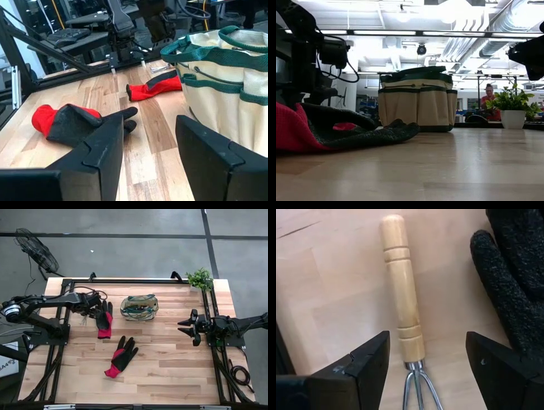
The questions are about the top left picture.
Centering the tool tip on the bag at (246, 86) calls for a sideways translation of 11.2 centimetres right.
